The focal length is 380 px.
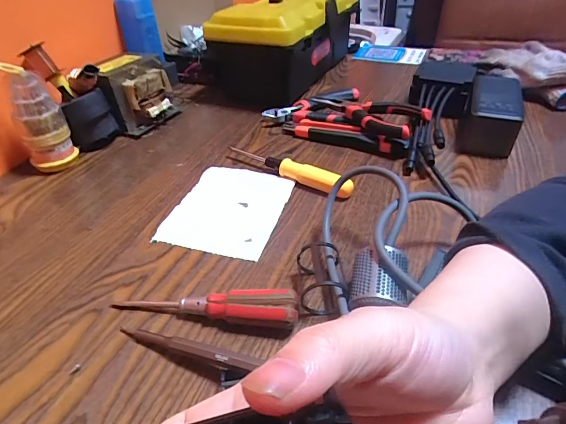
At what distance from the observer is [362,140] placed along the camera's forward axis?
1.475 ft

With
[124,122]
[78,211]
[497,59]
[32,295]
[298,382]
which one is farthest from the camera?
[497,59]

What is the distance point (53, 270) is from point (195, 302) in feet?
0.455

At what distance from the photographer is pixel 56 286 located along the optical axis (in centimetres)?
30.5

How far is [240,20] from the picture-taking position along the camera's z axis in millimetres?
473

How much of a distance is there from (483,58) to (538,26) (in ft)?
1.848

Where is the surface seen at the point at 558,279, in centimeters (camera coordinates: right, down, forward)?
(14.3, 3.5, 19.6)

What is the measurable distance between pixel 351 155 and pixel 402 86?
0.216 meters

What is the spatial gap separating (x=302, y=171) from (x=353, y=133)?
0.353 ft

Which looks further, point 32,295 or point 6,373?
point 32,295

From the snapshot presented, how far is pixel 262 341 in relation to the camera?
0.261 m

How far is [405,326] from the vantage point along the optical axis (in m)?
0.120

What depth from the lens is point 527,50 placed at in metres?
0.580

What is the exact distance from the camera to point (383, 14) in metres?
1.180

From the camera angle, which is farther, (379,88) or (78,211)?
(379,88)

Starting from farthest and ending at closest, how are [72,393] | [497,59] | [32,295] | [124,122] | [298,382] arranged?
1. [497,59]
2. [124,122]
3. [32,295]
4. [72,393]
5. [298,382]

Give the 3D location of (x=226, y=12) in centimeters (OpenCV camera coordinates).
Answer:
(-7.2, -25.5, 48.3)

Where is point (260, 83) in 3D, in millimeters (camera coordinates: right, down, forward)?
(-36, -205, 604)

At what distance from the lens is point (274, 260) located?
0.322 metres

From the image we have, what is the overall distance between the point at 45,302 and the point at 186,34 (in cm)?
52.0

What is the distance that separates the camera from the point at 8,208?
15.24 inches

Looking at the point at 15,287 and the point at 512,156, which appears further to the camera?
the point at 512,156

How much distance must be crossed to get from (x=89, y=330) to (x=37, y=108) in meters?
0.266
